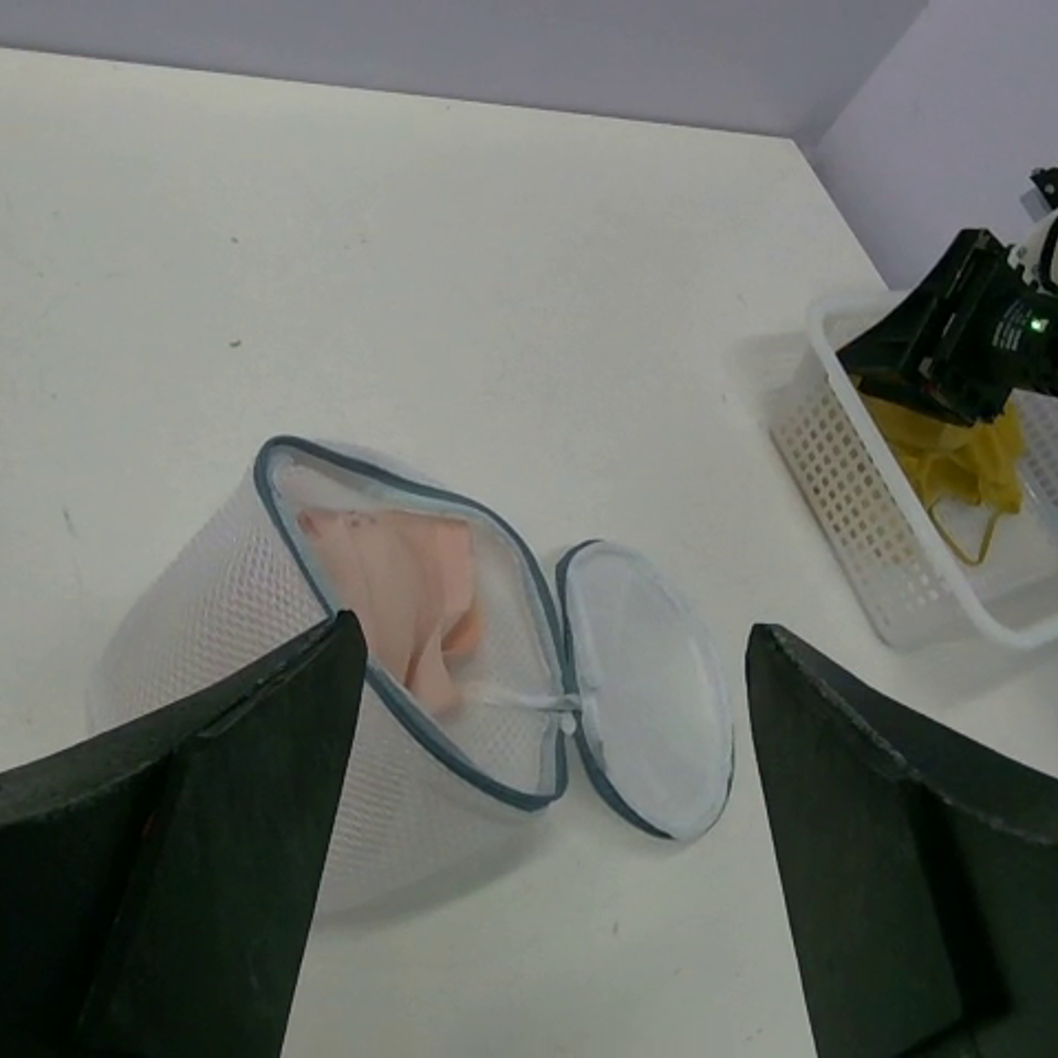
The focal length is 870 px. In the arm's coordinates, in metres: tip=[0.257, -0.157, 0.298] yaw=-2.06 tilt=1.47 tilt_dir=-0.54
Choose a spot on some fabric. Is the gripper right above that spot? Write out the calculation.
Fabric: pixel (397, 567)
Where the gripper would land: (272, 900)
Offset right in the picture ~ 0.016 m
Offset up in the picture ~ 0.128 m
Picture right, in the arm's axes = (cos(yaw), sin(yaw)) = (cos(-2.06), sin(-2.06)) = (-0.470, -0.883)
Picture up, in the arm's axes = (-sin(yaw), cos(yaw)) = (0.883, -0.470)
Move = offset right * picture right + offset up * picture up = 0.016 * (-0.470, -0.883) + 0.128 * (0.883, -0.470) = (0.106, -0.074) m
New position = tip + move = (0.257, -0.157) + (0.106, -0.074) = (0.363, -0.231) m
Length of the move = sqrt(0.106**2 + (-0.074)**2) = 0.129 m
Lined up (within 0.02 m)? 0.129 >= 0.02, so no
